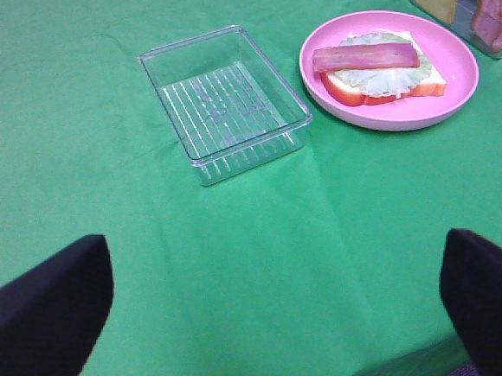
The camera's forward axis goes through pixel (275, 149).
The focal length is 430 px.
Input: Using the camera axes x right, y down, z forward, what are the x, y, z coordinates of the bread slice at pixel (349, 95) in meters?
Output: (0.086, -0.063, 0.498)
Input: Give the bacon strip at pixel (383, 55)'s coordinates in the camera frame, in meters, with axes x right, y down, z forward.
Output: (0.131, -0.114, 0.518)
